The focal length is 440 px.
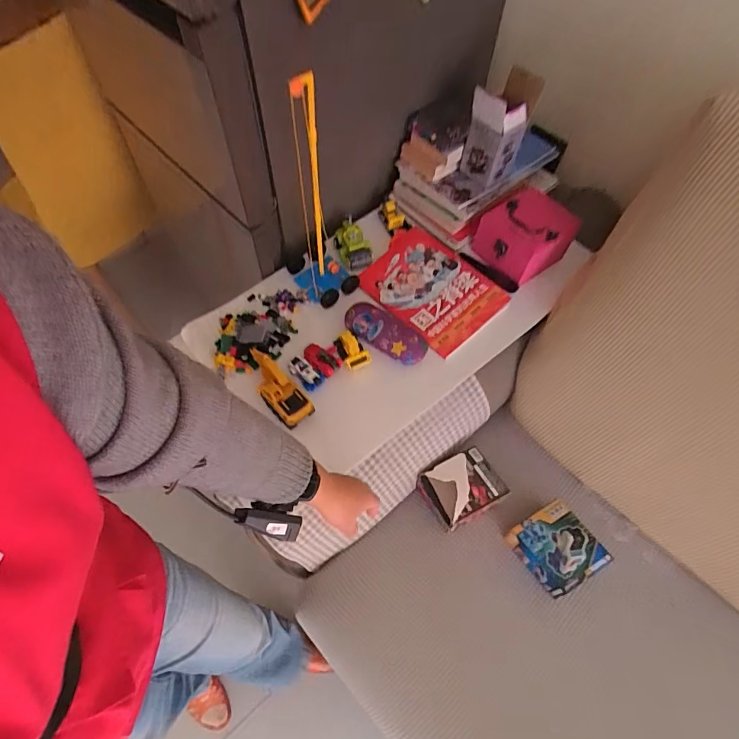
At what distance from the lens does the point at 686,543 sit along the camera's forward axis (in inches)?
32.39

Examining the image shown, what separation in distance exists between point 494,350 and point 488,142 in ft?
1.132

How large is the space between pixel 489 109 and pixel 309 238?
1.154ft

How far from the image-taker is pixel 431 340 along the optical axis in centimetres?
79.1

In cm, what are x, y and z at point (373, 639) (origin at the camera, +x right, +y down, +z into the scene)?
(0.4, 53.2, 82.2)

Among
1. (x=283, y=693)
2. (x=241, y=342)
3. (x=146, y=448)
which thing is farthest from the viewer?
(x=283, y=693)

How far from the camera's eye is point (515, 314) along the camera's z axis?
2.647 feet

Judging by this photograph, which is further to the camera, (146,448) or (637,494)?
(637,494)

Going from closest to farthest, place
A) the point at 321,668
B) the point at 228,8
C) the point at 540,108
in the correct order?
1. the point at 228,8
2. the point at 321,668
3. the point at 540,108

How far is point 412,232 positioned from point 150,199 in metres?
0.836

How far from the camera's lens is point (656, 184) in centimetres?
68.9

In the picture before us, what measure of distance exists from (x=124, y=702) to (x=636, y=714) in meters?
0.847

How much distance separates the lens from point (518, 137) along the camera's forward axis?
812mm

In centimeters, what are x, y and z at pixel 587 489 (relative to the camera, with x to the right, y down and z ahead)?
(41.9, 24.1, 89.9)

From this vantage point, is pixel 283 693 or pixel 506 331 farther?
pixel 283 693

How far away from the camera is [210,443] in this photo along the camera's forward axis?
0.332m

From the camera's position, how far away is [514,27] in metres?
0.975

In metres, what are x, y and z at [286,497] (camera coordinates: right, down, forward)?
(-0.088, 0.134, 0.438)

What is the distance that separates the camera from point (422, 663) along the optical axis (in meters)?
0.812

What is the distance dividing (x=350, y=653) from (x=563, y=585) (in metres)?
0.407

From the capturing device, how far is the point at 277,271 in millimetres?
868

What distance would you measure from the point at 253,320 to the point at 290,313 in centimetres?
6.9

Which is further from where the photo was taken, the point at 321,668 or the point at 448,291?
the point at 321,668
